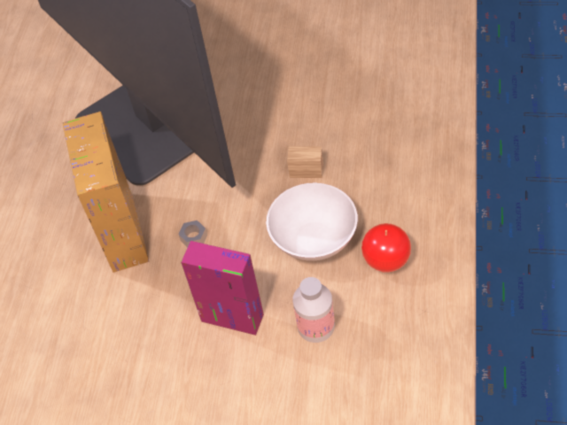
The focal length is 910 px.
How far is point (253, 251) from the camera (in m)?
1.444
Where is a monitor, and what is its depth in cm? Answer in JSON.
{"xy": [153, 81], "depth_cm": 138.8}
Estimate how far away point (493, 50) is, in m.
2.789
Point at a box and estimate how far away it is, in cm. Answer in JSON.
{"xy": [223, 287], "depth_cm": 126.3}
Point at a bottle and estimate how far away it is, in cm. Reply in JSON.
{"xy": [314, 311], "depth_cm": 127.3}
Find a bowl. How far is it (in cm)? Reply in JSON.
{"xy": [312, 221], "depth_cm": 146.2}
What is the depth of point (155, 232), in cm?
148.5
